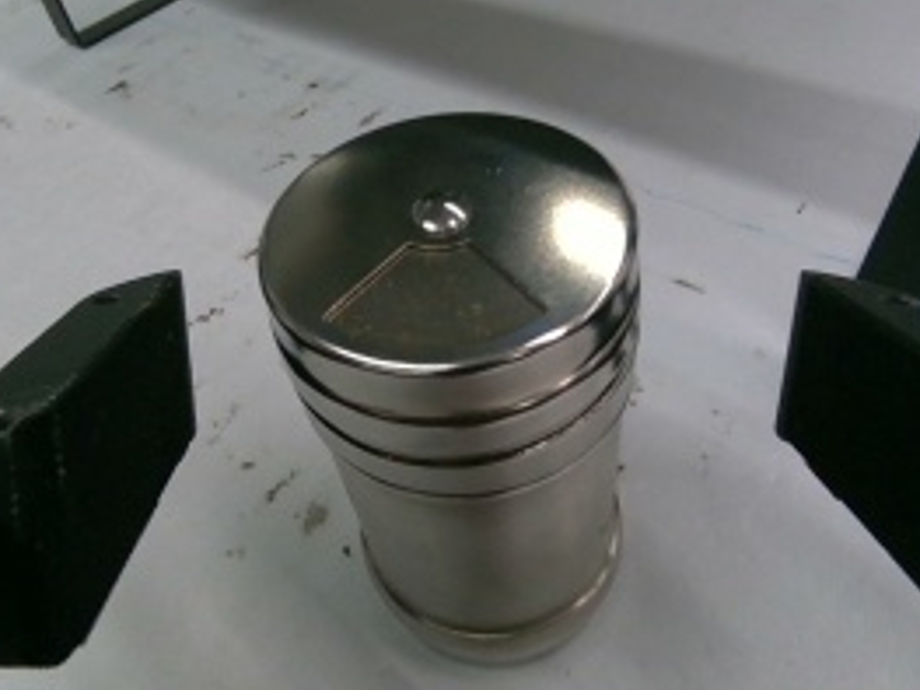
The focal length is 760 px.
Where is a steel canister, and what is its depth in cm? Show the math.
Location: (449, 260)
Edge pixels: (299, 388), (627, 388)
Size in pixels = 627 - 299 = 328 px
True size ~ 3.4 cm
Depth = focal length * true size / size in pixels = 760 * 3.4 / 328 = 7.9 cm
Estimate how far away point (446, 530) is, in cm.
8.8
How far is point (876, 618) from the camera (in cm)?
11.8
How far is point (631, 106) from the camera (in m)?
0.225
